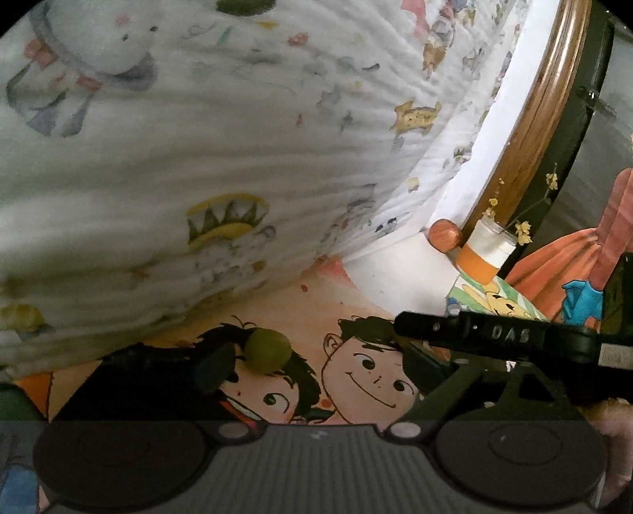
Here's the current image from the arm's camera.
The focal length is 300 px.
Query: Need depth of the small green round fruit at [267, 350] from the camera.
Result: about 15.5 centimetres
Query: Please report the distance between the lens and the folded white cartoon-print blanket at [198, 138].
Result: about 7.2 centimetres
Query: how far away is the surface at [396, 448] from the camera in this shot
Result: about 5.3 centimetres
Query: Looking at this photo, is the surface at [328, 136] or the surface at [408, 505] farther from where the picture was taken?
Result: the surface at [328, 136]
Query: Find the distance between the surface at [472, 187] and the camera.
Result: about 52.7 centimetres
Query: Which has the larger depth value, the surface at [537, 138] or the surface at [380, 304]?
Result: the surface at [537, 138]
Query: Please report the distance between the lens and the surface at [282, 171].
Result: about 10.8 centimetres
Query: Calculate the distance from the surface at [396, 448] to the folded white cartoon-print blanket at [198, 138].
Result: about 9.3 centimetres
